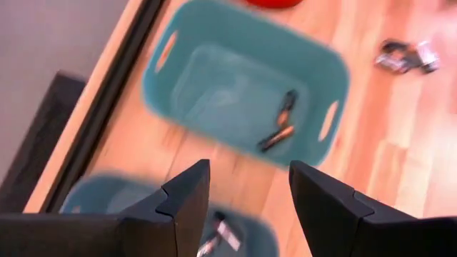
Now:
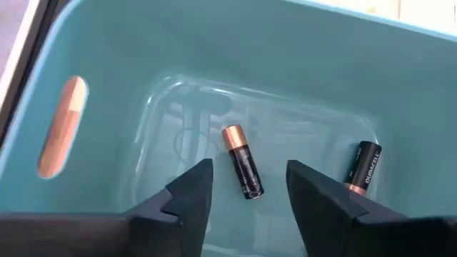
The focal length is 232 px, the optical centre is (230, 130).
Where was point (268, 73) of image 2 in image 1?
[252, 51]
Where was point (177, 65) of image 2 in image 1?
[208, 39]
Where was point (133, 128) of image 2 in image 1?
[181, 66]
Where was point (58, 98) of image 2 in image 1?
[167, 39]
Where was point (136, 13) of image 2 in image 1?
[200, 12]
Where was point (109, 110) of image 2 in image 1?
[176, 52]
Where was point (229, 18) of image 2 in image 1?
[238, 21]
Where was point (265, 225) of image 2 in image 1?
[238, 126]
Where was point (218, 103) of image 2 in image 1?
[225, 63]
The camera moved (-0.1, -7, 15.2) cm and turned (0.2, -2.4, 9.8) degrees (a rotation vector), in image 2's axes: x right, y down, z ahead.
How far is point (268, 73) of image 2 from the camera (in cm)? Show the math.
Match in image 1: (252, 51)
Lens distortion: small
Without the rotation = (252, 51) rotated by (-0.2, 2.4, -9.8) degrees = (248, 48)
Disparity in y = 48 − 73 = -25 px
Pixels from centre = 48 − 130 = -82 px
Depth = (focal length × move down − pixels from centre × move ahead) / disparity = (232 × (-7) − (-82) × 15.2) / (-25) = (-1624 − (-1246.4)) / (-25) = -377.6 / (-25) = 15.1 cm
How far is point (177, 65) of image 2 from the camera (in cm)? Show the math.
Match in image 1: (208, 39)
Lens distortion: small
Without the rotation = (208, 39) rotated by (-0.2, 2.4, -9.8) degrees = (203, 45)
Disparity in x = 203 − 177 = 26 px
Pixels from centre = 203 − 230 = -27 px
Depth = (focal length × move right − pixels from centre × move ahead) / disparity = (232 × (-0.1) − (-27) × 15.2) / 26 = (-23.2 − (-410.4)) / 26 = 387.2 / 26 = 14.9 cm
